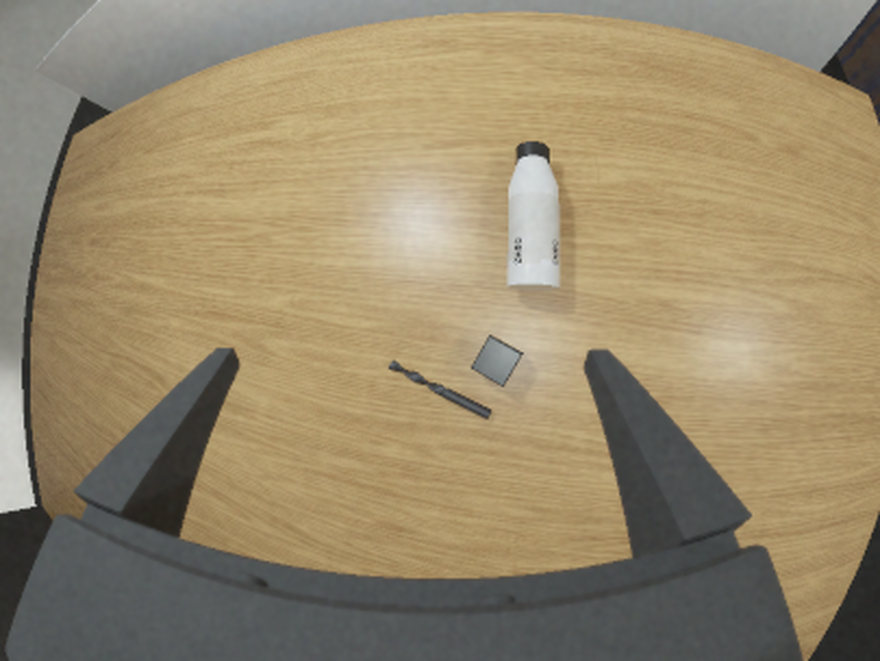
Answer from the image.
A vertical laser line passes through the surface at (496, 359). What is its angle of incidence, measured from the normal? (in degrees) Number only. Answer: 0
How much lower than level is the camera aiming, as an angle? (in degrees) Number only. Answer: 76
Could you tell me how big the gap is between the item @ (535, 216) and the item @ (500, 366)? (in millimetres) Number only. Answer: 40
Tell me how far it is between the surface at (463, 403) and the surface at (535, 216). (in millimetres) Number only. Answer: 162
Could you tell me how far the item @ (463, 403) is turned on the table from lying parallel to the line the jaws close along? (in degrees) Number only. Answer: 26
